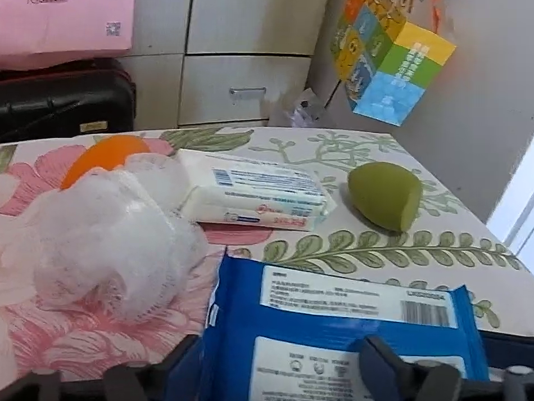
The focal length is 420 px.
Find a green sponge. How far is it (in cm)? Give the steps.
Position in the image: (387, 196)
Edge pixels: (347, 180), (418, 208)
Span in the image = sqrt((418 - 347)^2 + (208 - 180)^2) = 76 px
Physical span: about 4.8 cm
Depth = focal length * physical span / span in the image = 420 * 4.8 / 76 = 26.5 cm
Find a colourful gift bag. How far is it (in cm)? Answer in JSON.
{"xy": [392, 59], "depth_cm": 61.6}
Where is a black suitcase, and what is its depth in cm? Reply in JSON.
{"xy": [43, 104], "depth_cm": 58.8}
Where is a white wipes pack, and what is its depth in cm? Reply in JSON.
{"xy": [256, 188], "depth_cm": 21.4}
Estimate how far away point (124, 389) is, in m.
0.087
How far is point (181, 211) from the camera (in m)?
0.200
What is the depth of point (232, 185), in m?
0.209
